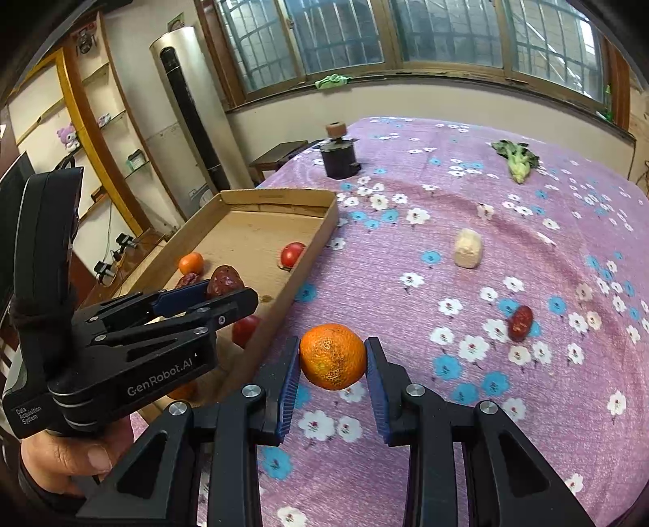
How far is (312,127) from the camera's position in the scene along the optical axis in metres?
1.434

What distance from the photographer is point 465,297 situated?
0.198m

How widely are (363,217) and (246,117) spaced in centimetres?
189.3

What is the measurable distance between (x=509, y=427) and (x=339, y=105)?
1596 mm

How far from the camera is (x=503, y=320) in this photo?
17.2 cm

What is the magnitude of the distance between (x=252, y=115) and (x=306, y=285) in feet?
6.226

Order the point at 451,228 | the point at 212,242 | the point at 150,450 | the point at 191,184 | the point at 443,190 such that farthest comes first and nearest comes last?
the point at 191,184
the point at 212,242
the point at 443,190
the point at 451,228
the point at 150,450

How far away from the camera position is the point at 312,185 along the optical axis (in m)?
0.381

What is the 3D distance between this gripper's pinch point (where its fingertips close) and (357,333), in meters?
0.075

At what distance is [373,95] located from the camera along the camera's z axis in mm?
1081

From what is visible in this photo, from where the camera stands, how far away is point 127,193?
51.38 inches

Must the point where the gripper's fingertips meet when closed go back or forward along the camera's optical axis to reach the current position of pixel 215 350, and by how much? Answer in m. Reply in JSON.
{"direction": "back", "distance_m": 0.028}

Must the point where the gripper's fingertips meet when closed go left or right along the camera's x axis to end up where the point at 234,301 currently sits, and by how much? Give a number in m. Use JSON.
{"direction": "left", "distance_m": 0.061}

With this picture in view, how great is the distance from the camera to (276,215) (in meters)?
0.335

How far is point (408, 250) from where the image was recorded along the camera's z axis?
9.87 inches

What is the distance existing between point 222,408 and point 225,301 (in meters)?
0.087

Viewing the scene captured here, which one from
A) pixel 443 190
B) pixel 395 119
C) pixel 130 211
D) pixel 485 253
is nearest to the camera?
pixel 485 253

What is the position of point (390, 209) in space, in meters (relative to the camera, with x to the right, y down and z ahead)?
(0.074, -0.086, 0.295)

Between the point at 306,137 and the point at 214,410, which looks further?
the point at 306,137

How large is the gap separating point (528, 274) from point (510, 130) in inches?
46.23

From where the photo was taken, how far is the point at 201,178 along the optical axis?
1.831 m

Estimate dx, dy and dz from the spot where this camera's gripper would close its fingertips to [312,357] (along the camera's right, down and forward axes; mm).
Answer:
(-9, -3, -26)

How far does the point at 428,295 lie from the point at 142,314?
0.230 metres

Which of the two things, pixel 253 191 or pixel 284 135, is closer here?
pixel 253 191

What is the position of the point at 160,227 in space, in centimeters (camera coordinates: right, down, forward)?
(-142.6, -43.7, 170.9)

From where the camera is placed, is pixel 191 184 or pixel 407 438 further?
pixel 191 184

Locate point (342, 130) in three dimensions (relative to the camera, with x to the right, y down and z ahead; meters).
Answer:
(0.019, -0.238, 0.348)
